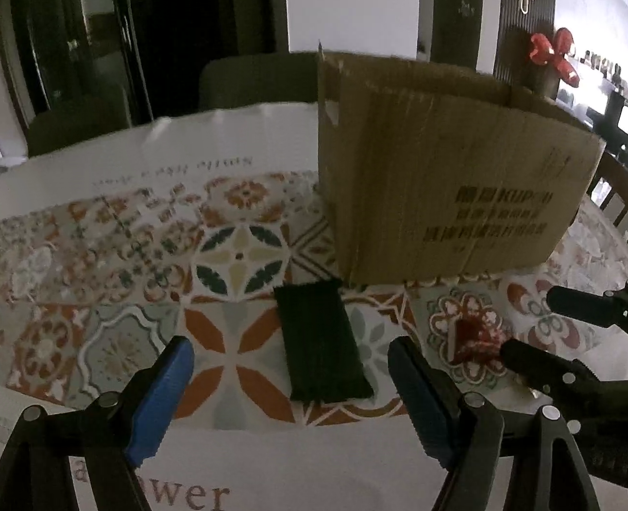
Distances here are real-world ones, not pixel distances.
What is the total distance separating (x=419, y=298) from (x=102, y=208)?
15.03 inches

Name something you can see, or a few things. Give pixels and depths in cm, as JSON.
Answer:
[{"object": "dark green packet", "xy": [321, 341], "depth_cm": 19.2}, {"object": "bench", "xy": [294, 489], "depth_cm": 12.9}, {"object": "patterned cloth", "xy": [114, 271], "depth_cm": 24.0}]

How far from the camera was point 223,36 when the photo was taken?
1093 mm

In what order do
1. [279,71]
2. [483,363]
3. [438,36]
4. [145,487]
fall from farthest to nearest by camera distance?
[438,36] > [279,71] > [483,363] > [145,487]

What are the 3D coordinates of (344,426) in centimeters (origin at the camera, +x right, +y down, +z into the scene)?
(2.0, 10.2, 15.8)

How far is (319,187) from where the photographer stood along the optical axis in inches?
12.39

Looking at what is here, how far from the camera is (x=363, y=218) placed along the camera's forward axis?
179 millimetres

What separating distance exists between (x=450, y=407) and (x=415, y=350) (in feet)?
0.097

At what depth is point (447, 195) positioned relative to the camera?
171mm

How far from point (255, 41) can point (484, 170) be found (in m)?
1.398

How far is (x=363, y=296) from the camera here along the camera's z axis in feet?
0.745

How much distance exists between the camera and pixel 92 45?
0.893m

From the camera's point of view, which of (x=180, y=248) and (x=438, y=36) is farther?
(x=438, y=36)

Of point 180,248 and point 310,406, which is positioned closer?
point 310,406

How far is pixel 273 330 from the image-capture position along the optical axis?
0.205 m

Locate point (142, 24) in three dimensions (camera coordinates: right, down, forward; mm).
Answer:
(-781, -1108, 917)

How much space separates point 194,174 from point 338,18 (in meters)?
1.121

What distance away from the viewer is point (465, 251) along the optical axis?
21.3 centimetres
